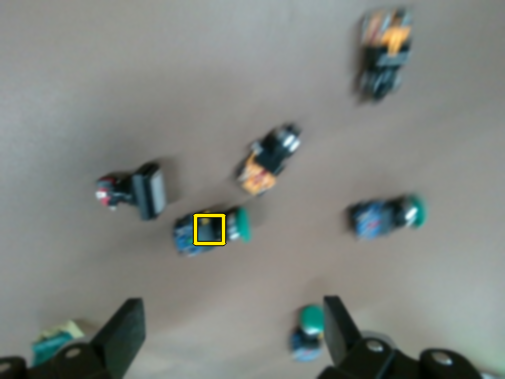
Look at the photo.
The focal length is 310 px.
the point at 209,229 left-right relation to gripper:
Left
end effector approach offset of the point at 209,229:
15.5 cm
